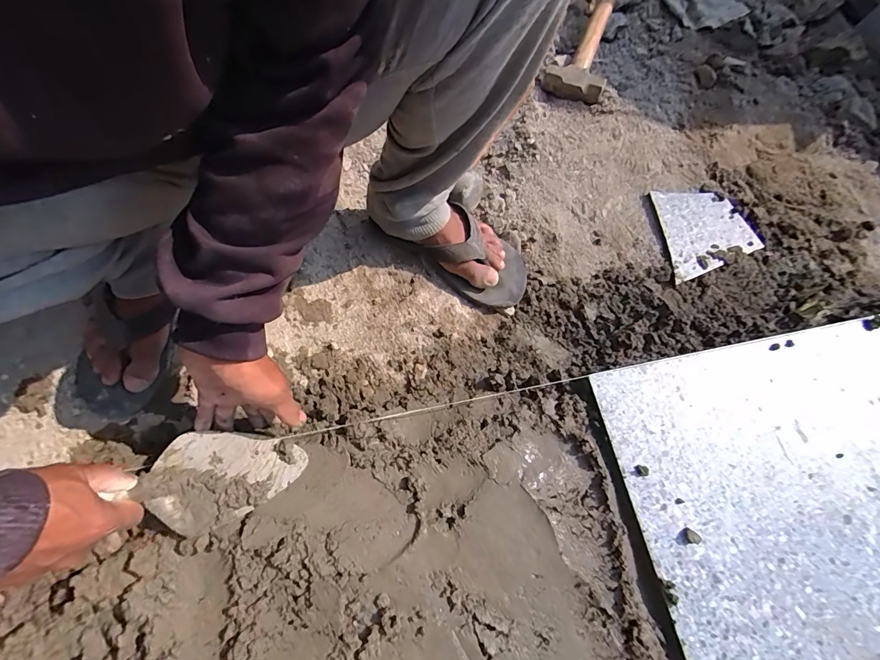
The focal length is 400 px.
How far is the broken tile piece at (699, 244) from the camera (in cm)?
58.5
